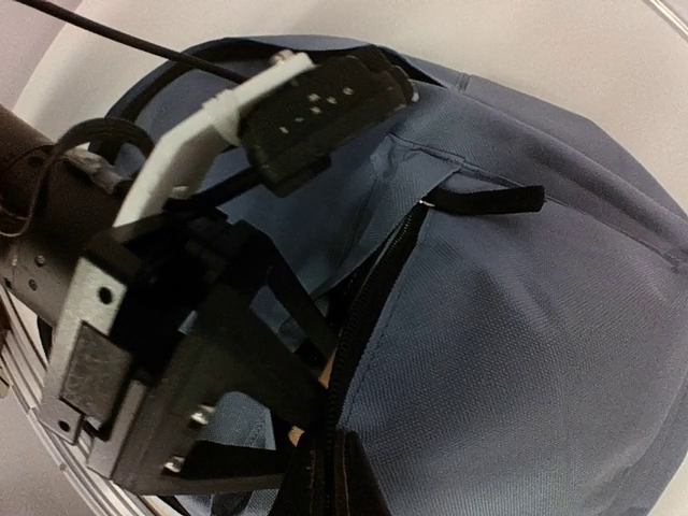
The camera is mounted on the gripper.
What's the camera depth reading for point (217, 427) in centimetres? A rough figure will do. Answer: 19
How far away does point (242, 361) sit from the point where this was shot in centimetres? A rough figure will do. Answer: 8
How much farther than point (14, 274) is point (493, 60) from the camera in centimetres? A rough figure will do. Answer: 15
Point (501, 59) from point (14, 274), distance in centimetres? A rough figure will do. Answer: 31
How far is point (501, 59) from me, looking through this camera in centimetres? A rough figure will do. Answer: 23
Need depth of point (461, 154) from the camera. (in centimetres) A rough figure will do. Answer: 17
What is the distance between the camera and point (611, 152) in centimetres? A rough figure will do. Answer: 16
